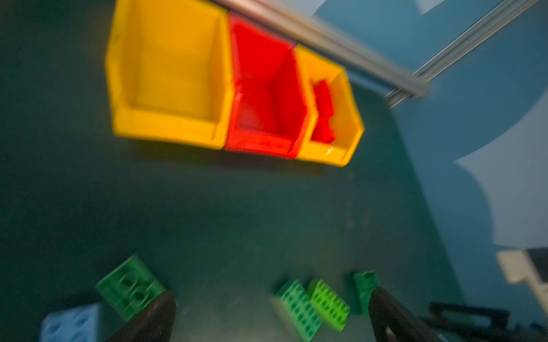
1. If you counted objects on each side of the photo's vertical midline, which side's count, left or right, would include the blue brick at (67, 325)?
left
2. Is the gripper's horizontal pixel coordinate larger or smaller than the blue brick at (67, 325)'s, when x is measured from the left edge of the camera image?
larger
